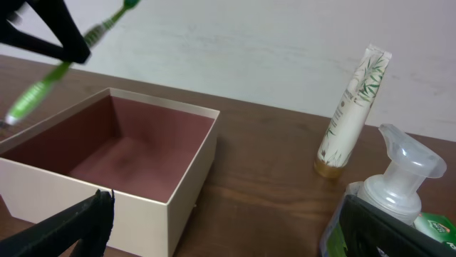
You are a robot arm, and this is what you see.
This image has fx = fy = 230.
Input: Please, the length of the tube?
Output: About 20.4 cm.
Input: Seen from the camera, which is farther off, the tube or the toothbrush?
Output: The tube.
